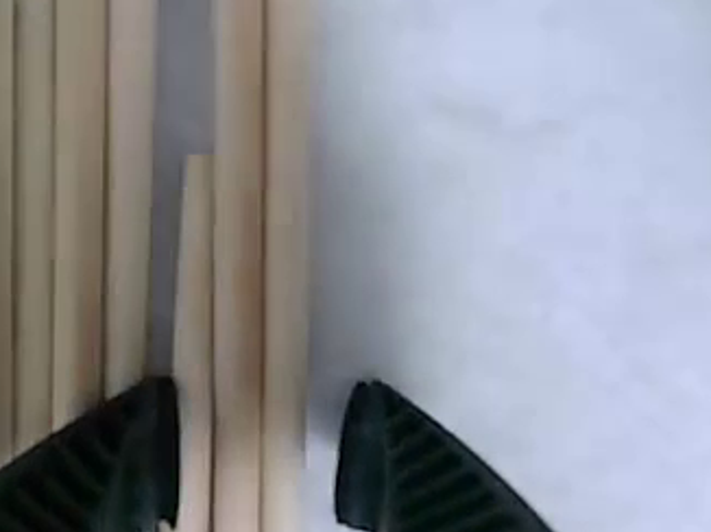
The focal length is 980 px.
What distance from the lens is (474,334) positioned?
130mm

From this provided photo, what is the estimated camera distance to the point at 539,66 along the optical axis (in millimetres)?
124

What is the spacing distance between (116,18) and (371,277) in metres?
0.047

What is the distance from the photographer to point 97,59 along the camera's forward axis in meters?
0.128

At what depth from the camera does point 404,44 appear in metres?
0.123

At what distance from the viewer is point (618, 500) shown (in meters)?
0.135

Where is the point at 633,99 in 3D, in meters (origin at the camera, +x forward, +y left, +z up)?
(0.125, -0.033, 0.020)

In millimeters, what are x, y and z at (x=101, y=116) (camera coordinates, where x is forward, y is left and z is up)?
(129, 34, 20)

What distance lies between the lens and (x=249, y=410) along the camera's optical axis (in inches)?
5.22

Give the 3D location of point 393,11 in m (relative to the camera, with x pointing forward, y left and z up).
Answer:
(0.122, -0.004, 0.031)

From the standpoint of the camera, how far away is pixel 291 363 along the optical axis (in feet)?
0.431

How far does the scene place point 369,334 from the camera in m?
0.130

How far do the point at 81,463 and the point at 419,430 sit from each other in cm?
4.0

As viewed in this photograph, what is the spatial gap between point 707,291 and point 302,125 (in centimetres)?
5.5

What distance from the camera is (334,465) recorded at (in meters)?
0.135

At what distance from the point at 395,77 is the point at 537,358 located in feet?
0.133

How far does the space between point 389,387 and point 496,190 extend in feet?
0.095

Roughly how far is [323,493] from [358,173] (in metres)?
0.045
